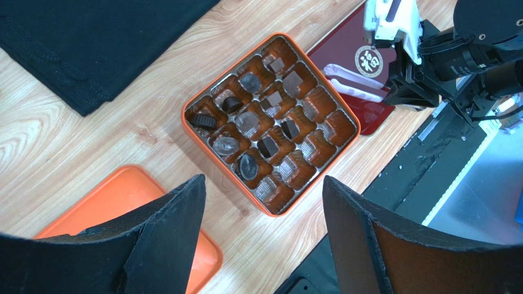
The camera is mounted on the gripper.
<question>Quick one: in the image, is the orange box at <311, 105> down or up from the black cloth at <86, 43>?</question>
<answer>down</answer>
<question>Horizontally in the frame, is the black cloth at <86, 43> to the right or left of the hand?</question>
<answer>left</answer>
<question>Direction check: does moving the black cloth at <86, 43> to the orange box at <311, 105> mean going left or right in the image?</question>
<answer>right</answer>
